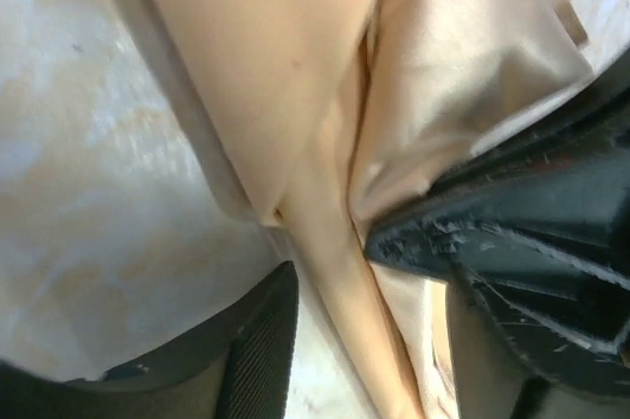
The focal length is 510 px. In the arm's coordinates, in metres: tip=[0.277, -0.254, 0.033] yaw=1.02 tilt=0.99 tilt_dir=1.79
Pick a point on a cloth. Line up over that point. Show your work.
Cloth: pixel (372, 37)
Going straight down, the gripper lands at: (334, 262)
Error right in the image ≈ 0.006 m
Error up in the image ≈ 0.067 m
Image right, in the arm's axes = (cos(yaw), sin(yaw)) = (cos(1.02), sin(1.02)) = (0.523, 0.852)
Image up, in the arm's axes = (-sin(yaw), cos(yaw)) = (-0.852, 0.523)
Move = error right · image right + error up · image up = 0.006 · (0.523, 0.852) + 0.067 · (-0.852, 0.523) = (-0.054, 0.040) m
Target = tip + move = (0.277, -0.254) + (-0.054, 0.040) = (0.223, -0.214) m
Distance to move = √((-0.054)² + 0.040²) = 0.067 m
Lined up already (within 0.02 m)? 0.067 ≥ 0.02, so no
